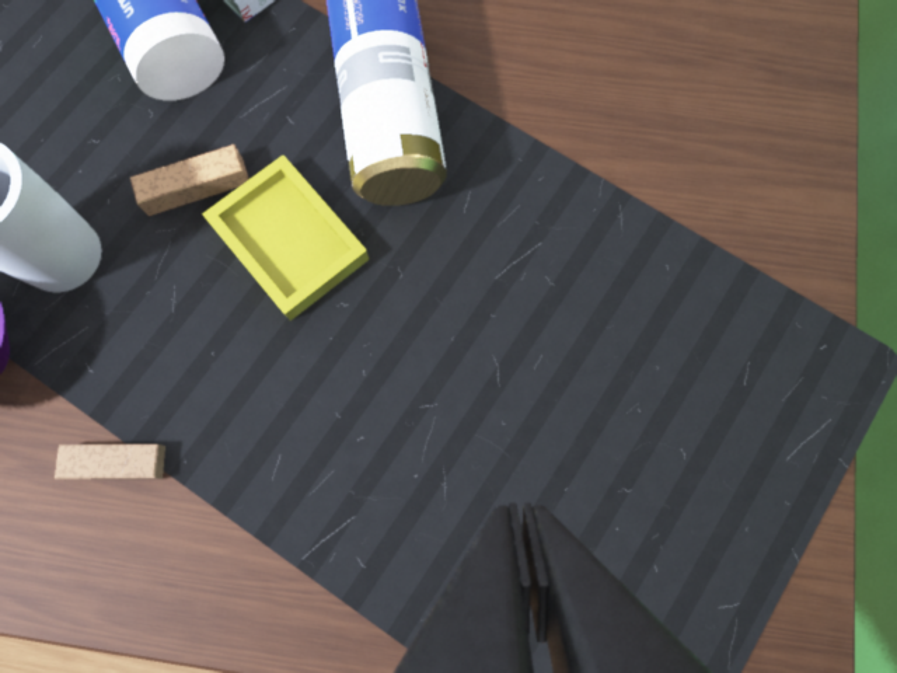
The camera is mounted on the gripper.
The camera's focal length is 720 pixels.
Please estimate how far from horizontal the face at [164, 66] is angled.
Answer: 90 deg
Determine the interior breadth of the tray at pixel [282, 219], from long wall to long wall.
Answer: 4.5 centimeters
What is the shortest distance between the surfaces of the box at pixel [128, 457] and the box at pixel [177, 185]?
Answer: 13.5 centimeters
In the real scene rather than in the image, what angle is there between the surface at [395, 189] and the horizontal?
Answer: 90 deg
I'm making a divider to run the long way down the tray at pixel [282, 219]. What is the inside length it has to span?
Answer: 6.5 centimeters
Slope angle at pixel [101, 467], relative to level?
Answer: 0 deg
